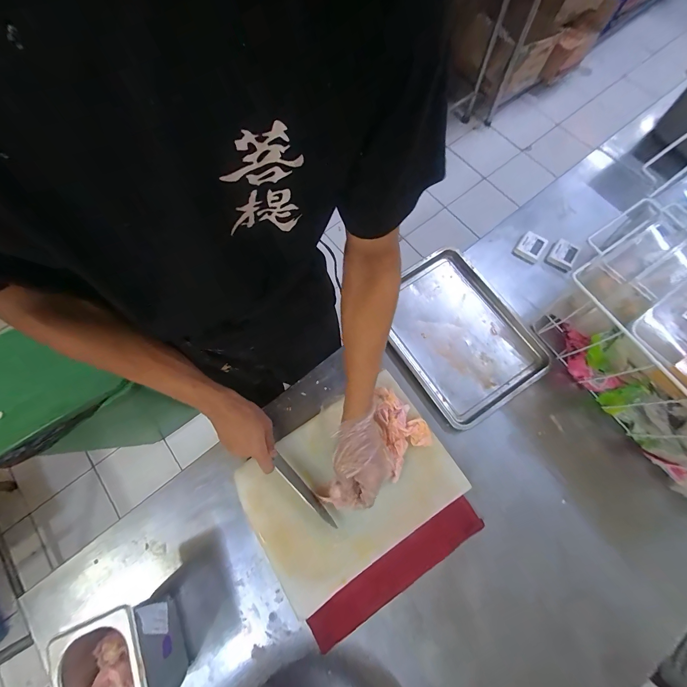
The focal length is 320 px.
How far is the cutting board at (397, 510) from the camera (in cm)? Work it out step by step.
Opposite edges: (271, 567), (435, 436)
Actual size ~ 36.1 cm
Apparent size = sqrt((435 - 271)**2 + (567 - 436)**2) = 210 px
Depth = focal length * actual size / apparent size = 320 * 36.1 / 210 = 55.0 cm
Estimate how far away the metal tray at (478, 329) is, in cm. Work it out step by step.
Opposite edges: (410, 270), (508, 401)
Actual size ~ 32.9 cm
Apparent size = sqrt((508 - 410)**2 + (401 - 270)**2) = 164 px
Depth = focal length * actual size / apparent size = 320 * 32.9 / 164 = 64.2 cm
